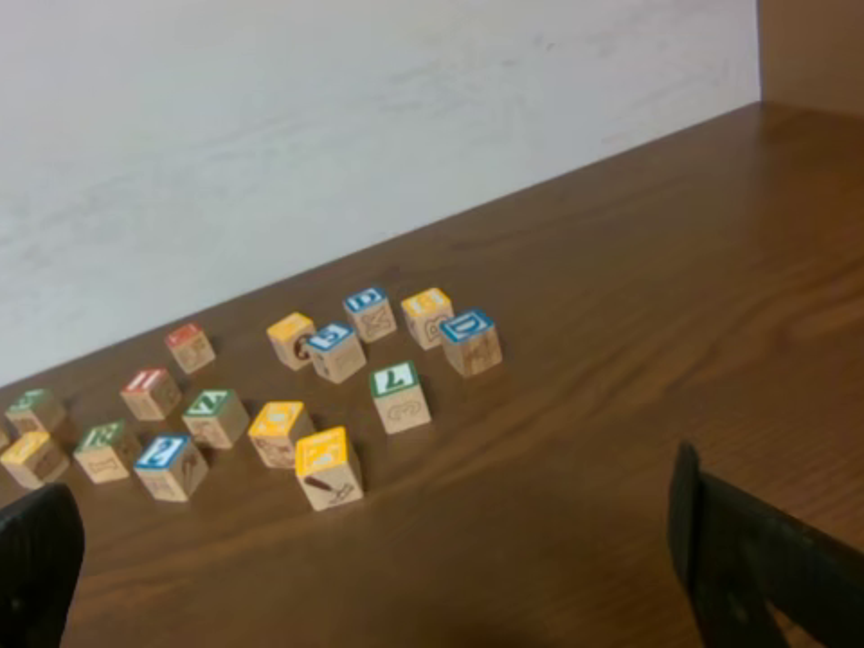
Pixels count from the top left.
How far forward, along the gripper's axis, is the yellow block seen at (321, 449) from the tips of the jaws?
A) 7.9in
B) 12.0in
C) 5.2in
D) 18.2in
=> A
gripper to the yellow block seen at (321, 449): go left or go right?
A) right
B) left
=> B
